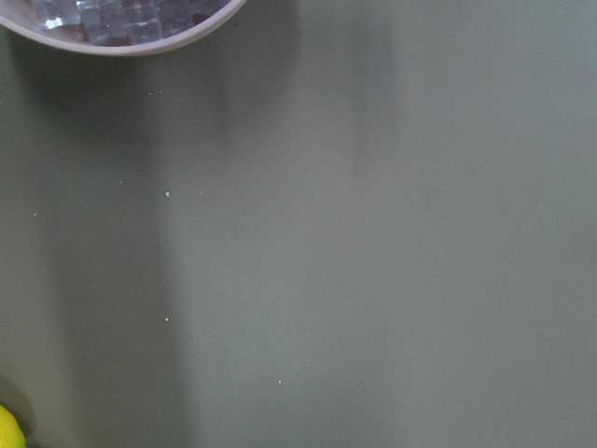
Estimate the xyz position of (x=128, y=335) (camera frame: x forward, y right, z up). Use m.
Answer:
(0.334, -0.133, -0.088)

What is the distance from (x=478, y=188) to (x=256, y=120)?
17.9 centimetres

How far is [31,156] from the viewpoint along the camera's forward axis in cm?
31.1

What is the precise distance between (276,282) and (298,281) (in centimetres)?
1.8

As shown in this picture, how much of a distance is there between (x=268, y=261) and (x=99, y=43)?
0.18m

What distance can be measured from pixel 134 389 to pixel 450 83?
0.34m

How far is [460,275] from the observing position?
0.35m

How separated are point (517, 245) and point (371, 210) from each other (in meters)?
0.12

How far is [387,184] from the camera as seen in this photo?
33.2 cm

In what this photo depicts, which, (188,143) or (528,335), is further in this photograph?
(528,335)

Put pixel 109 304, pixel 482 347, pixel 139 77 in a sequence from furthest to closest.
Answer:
pixel 482 347
pixel 109 304
pixel 139 77

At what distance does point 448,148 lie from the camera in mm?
331

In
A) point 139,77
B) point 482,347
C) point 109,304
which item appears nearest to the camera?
point 139,77

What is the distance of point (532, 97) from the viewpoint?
1.083 feet

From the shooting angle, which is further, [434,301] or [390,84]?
[434,301]

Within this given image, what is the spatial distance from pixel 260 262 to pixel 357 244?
7.7 cm

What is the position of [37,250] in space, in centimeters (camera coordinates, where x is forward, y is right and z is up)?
(32.0, -19.5, -2.1)

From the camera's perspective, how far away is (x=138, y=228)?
323 millimetres

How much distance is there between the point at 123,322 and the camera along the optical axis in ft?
1.09

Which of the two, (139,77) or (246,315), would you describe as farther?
(246,315)

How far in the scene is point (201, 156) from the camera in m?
0.32

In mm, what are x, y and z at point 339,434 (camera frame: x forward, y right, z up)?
(359, 33, -176)

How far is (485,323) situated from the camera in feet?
1.16
